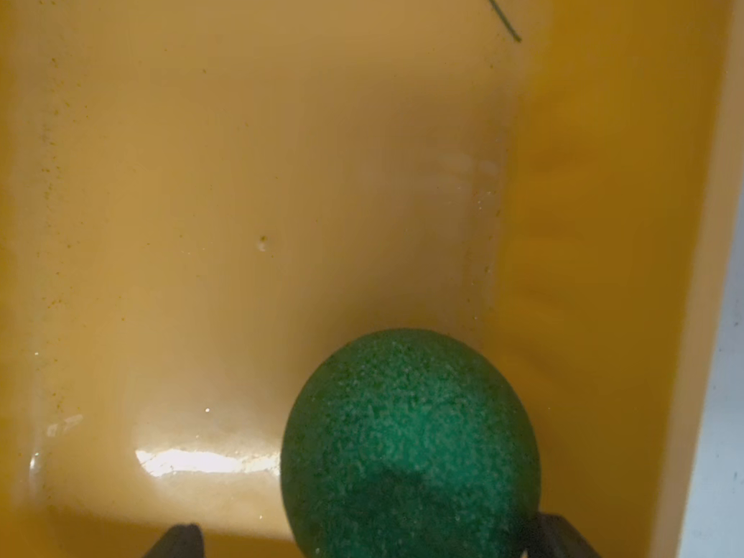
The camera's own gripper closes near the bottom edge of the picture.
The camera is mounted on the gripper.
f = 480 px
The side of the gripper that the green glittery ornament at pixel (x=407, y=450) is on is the right.
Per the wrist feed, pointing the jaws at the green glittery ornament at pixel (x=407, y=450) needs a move up.
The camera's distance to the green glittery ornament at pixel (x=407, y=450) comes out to nine centimetres.
